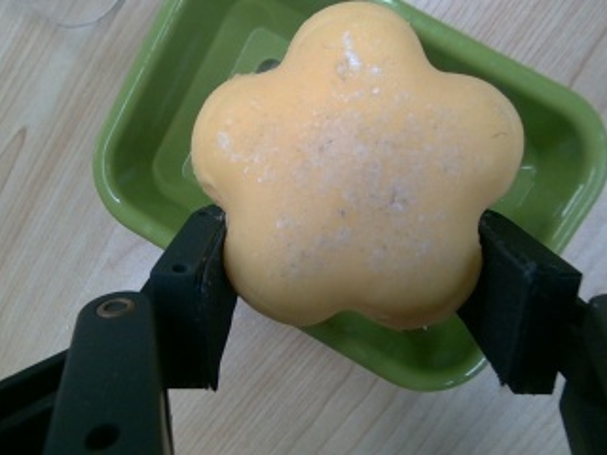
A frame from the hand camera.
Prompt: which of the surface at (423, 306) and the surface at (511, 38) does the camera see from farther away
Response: The surface at (511, 38).

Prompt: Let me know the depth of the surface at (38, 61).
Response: 6.1 inches.

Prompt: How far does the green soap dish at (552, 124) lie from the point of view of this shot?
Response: 4.4 inches.

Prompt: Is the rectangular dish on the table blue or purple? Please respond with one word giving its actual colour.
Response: Green

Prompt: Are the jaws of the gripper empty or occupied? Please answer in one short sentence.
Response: The jaws are occupied.

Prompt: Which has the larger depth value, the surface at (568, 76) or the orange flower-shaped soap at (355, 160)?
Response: The surface at (568, 76).

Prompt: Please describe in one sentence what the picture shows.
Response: A black gripper holds a pale orange, flower-shaped object resembling a bar of soap above a green rectangular dish on a light wood-grain surface.

